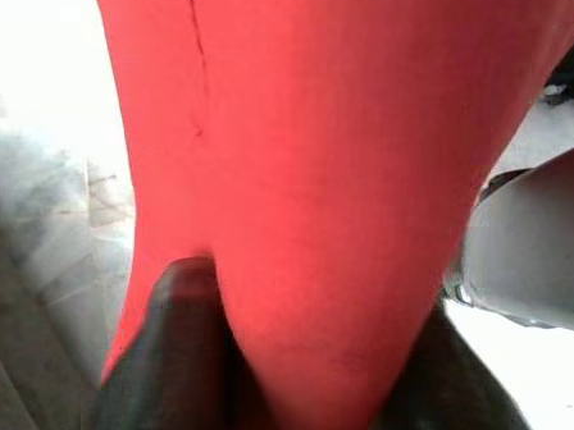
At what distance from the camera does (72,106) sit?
80.8 cm

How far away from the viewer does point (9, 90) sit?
0.844 metres

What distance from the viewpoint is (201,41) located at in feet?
0.200

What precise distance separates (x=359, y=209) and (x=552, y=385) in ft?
2.348

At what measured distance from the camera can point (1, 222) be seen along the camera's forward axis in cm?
84.8

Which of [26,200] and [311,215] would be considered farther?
[26,200]

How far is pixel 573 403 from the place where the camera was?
2.129ft

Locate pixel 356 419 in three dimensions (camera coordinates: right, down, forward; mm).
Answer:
(8, 24, 60)

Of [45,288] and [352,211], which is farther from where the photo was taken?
[45,288]

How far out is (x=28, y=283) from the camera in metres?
0.837

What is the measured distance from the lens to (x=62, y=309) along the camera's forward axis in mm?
819

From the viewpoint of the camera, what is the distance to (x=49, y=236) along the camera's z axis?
825 millimetres

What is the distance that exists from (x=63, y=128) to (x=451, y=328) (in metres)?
0.853

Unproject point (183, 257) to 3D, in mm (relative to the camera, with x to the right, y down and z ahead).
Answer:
(-19, 8, 92)

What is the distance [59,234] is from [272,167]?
84.7 cm

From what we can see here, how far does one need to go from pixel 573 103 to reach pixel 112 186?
630 mm

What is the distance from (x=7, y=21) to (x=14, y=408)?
634 millimetres

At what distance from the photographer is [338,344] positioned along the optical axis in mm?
58

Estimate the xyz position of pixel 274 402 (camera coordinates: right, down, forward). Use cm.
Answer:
(-0.2, 2.3, 6.2)

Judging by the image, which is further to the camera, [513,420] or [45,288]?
[45,288]

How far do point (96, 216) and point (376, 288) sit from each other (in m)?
0.798
